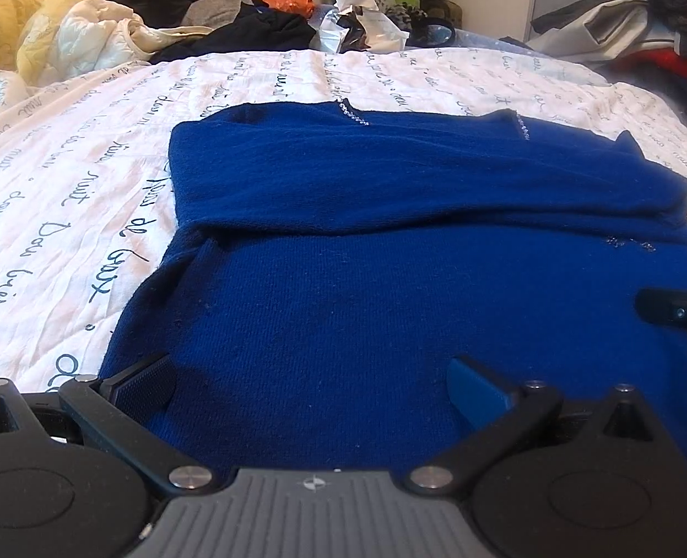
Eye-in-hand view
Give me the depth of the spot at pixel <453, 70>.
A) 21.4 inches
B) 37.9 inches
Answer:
A
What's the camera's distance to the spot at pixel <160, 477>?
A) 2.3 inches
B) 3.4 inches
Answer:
A
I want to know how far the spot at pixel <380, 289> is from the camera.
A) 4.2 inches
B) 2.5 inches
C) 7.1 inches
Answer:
C
